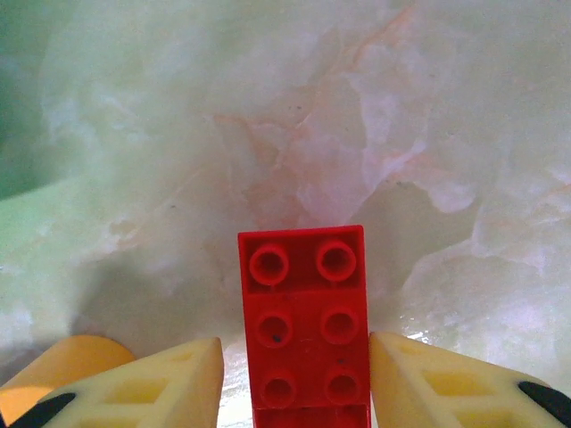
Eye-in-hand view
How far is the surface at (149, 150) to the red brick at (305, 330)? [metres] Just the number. 0.069
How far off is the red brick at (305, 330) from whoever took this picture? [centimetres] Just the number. 8.7
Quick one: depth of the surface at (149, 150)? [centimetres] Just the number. 10.4
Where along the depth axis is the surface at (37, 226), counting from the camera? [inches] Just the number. 4.2
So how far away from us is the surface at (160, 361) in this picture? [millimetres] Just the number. 76
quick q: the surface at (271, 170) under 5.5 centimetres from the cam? No
